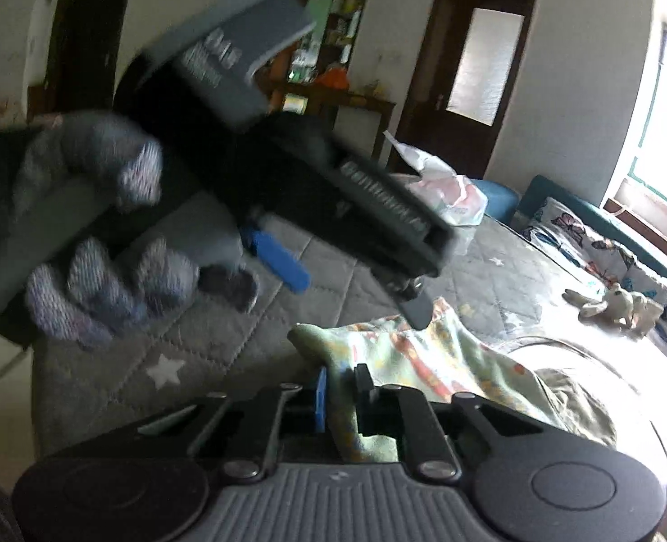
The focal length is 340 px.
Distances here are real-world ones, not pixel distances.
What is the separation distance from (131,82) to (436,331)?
0.24 m

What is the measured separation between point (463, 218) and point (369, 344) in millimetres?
378

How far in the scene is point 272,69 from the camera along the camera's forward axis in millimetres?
4047

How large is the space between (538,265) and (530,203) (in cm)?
139.7

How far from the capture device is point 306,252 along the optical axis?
0.34m

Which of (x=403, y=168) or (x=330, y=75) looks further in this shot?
(x=403, y=168)

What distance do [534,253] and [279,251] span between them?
475 mm

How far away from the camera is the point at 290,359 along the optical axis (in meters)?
0.21

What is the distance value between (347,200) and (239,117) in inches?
1.95

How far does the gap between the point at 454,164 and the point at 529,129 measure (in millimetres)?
719

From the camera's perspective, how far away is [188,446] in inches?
2.32

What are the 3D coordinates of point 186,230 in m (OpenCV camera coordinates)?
(-0.060, -0.017, 0.126)

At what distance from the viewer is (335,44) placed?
9.850 ft

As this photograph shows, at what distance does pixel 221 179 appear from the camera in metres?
0.13

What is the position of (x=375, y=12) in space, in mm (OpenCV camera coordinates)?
(365, -2373, 2364)

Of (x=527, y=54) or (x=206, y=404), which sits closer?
(x=206, y=404)

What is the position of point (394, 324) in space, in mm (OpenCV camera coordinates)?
(44, 38, 233)

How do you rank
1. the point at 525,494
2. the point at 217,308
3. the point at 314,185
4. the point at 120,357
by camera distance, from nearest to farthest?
the point at 525,494 → the point at 314,185 → the point at 120,357 → the point at 217,308

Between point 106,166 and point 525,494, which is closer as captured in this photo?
point 525,494

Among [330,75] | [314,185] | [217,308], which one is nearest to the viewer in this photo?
[314,185]

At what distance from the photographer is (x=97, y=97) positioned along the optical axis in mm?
3249

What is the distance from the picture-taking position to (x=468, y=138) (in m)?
2.19

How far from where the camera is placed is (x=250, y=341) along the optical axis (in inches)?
8.63
